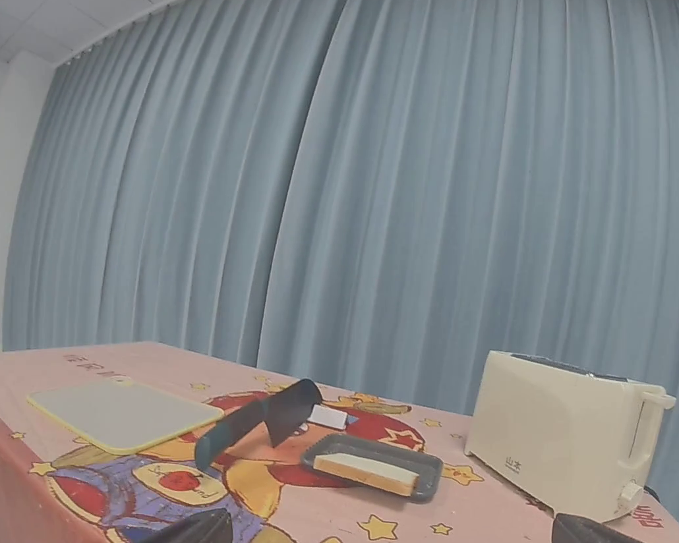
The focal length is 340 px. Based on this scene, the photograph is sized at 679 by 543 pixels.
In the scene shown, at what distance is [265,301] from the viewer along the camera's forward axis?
1.398 meters

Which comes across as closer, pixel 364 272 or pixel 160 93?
pixel 364 272

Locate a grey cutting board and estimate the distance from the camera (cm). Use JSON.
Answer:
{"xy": [122, 411], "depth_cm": 41.1}

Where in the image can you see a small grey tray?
[423, 478]

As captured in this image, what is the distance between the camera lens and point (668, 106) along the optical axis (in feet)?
3.036

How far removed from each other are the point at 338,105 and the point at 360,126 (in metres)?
0.174

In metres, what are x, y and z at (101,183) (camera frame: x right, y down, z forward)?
(-1.513, -0.613, 2.023)

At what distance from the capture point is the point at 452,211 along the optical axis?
1191mm

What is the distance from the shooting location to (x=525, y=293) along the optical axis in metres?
1.058

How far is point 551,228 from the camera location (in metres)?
1.050

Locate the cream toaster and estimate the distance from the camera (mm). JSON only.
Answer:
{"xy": [567, 449], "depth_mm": 266}

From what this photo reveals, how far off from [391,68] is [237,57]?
868 mm

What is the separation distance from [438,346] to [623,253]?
748mm

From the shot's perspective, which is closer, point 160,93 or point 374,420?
point 374,420

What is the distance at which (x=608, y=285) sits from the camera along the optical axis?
37.73 inches

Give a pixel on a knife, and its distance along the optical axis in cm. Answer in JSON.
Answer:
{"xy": [254, 415], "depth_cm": 35.3}

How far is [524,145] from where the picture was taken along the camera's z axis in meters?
1.134

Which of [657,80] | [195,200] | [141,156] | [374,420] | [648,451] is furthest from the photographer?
[141,156]

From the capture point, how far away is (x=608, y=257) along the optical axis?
0.971 metres

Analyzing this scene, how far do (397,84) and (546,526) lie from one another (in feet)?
4.941

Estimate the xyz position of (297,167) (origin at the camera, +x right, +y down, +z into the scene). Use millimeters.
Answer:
(-173, -424, 1408)
